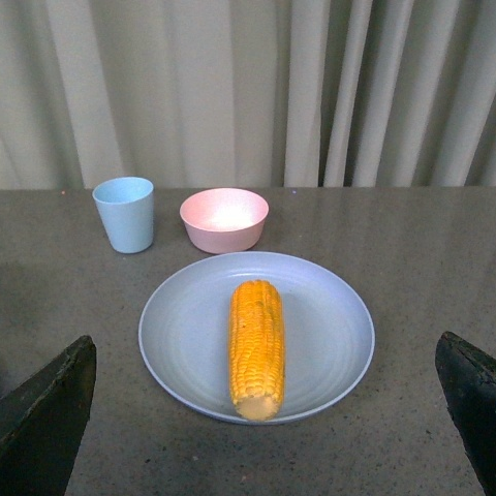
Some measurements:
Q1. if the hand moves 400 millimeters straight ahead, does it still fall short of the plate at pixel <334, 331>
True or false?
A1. false

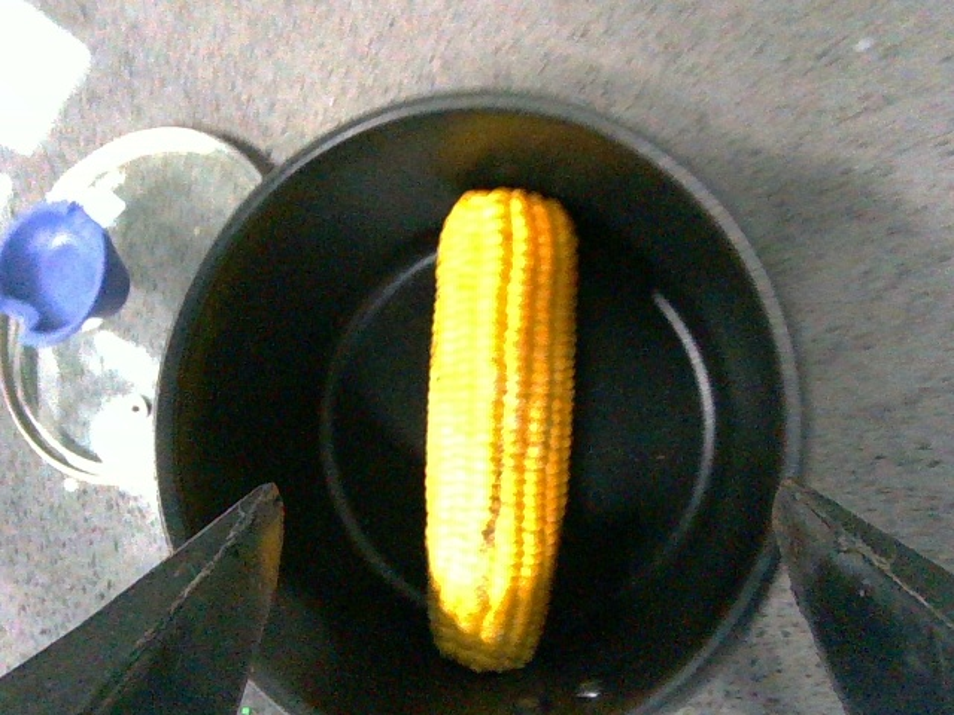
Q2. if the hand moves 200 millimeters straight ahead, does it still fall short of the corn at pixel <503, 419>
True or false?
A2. false

